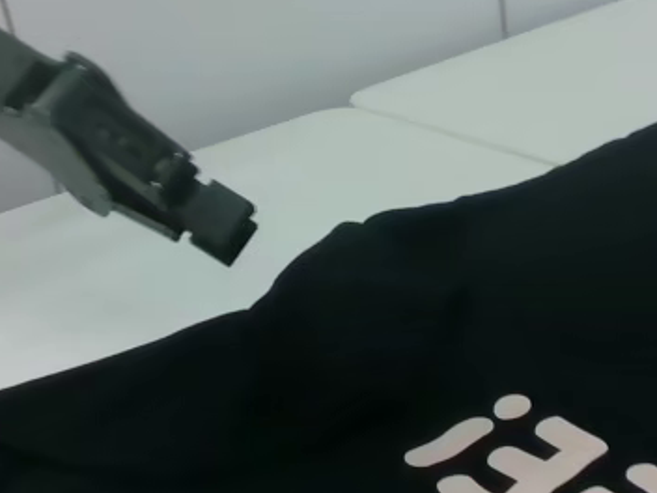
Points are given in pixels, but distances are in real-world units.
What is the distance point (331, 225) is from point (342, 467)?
0.246m

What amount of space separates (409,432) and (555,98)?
413 millimetres

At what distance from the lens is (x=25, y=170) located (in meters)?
0.804

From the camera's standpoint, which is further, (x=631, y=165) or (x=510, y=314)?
(x=631, y=165)

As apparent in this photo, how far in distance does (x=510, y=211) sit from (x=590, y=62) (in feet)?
0.954

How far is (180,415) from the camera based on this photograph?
447 millimetres

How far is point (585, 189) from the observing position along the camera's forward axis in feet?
1.941

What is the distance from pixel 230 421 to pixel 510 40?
58.4 cm

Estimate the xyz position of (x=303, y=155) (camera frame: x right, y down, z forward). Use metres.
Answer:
(-0.017, -0.060, 0.750)

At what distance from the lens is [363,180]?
68.7cm

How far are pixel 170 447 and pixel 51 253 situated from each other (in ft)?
0.881

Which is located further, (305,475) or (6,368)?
(6,368)

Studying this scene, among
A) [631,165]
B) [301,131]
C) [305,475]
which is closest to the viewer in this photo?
[305,475]

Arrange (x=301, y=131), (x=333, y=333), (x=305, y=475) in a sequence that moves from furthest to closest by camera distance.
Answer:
1. (x=301, y=131)
2. (x=333, y=333)
3. (x=305, y=475)

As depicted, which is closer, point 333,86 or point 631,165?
point 631,165

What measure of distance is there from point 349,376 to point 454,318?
5.9cm

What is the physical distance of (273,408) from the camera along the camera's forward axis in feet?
1.448

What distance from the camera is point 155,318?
556mm

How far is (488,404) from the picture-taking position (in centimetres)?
41.8

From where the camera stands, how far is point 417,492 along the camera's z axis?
14.87 inches

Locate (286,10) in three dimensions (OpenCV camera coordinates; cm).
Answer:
(-3.2, -17.9, 85.7)

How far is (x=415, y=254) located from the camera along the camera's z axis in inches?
21.58

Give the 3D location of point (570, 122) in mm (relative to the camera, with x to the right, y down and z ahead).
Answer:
(153, -79, 716)
